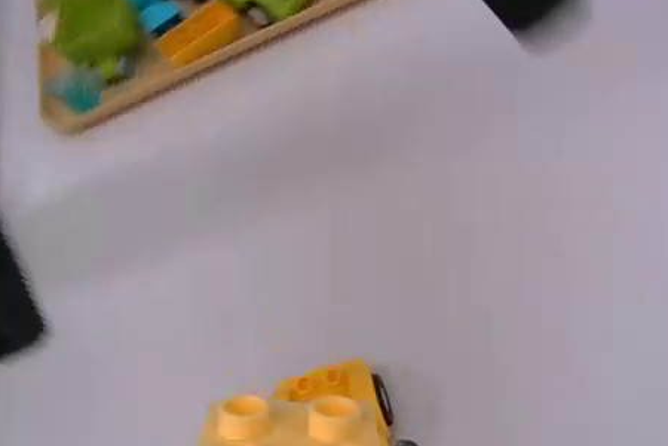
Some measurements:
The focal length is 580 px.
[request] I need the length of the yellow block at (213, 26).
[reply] 65 mm.
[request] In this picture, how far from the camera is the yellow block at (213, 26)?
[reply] 468 mm.
